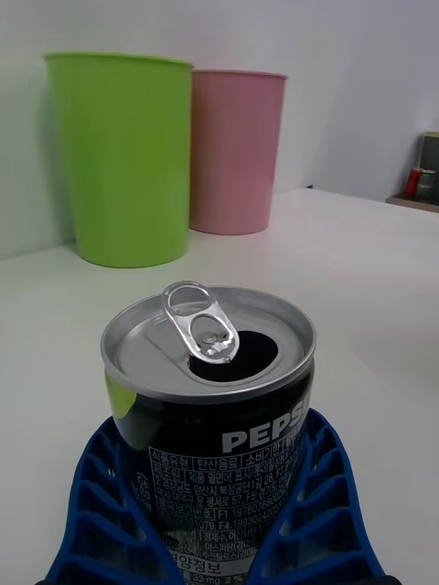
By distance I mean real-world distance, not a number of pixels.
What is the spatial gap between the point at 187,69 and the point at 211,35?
9.08 inches

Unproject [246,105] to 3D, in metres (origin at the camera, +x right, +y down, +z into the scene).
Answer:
(0.038, -0.254, 0.480)

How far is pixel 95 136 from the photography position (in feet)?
1.22

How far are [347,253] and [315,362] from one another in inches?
10.66

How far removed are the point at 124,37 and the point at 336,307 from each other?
43.4 cm

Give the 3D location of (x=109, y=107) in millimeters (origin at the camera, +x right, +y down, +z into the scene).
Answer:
(-109, -187, 357)

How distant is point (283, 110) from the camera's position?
0.75 m

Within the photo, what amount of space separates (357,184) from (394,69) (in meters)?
0.33

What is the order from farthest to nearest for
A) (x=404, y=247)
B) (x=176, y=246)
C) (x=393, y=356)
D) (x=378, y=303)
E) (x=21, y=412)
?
(x=404, y=247) > (x=176, y=246) > (x=378, y=303) > (x=393, y=356) > (x=21, y=412)

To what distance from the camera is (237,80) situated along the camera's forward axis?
0.46 meters

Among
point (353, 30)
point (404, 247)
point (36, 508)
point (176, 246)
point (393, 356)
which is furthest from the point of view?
point (353, 30)

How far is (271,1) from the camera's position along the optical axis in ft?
2.00

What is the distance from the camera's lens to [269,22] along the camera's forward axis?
0.62 m

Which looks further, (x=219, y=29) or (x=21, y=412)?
(x=219, y=29)

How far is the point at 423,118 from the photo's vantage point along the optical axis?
1.33m

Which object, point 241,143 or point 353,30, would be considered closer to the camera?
point 241,143

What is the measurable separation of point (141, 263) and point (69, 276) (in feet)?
0.28

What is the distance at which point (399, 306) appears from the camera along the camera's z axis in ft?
1.23

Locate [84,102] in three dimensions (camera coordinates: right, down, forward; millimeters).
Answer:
(-134, -192, 358)

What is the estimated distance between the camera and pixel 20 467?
195 mm

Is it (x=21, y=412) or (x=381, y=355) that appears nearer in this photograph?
(x=21, y=412)

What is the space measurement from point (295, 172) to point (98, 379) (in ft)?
2.46

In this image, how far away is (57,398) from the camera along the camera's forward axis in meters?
0.24
